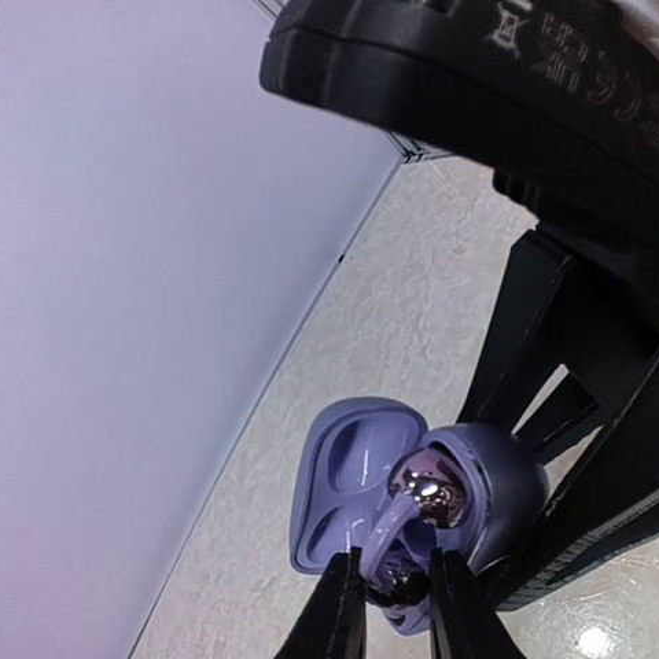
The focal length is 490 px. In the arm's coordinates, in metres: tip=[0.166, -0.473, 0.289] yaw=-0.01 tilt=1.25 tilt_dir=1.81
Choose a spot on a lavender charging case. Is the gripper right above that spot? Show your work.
Lavender charging case: pixel (360, 435)
Spot straight below the gripper: (397, 570)
Error right in the picture ≈ 0.001 m
Error up in the picture ≈ 0.028 m
Picture right, in the arm's axes = (cos(yaw), sin(yaw)) = (cos(-0.01), sin(-0.01)) = (1.000, -0.010)
Picture up, in the arm's axes = (-sin(yaw), cos(yaw)) = (0.010, 1.000)
Move = error right × picture right + error up × picture up = 0.001 × (1.000, -0.010) + 0.028 × (0.010, 1.000) = (0.001, 0.028) m
Target = tip + move = (0.166, -0.473) + (0.001, 0.028) = (0.167, -0.445) m
Distance to move = √(0.001² + 0.028²) = 0.028 m
Lined up (within 0.02 m)? 0.028 ≥ 0.02, so no
